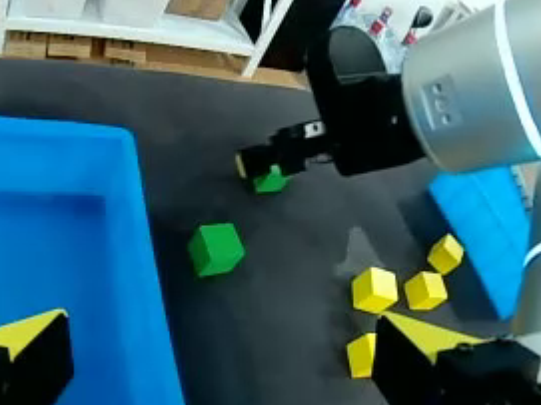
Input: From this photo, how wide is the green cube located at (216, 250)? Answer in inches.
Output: Approximately 1.6 inches.
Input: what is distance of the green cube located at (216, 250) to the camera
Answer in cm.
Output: Approximately 31.3 centimetres.
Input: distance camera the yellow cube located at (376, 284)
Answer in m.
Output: Approximately 0.345 metres.
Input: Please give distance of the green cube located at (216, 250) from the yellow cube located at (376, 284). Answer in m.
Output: Approximately 0.150 metres.
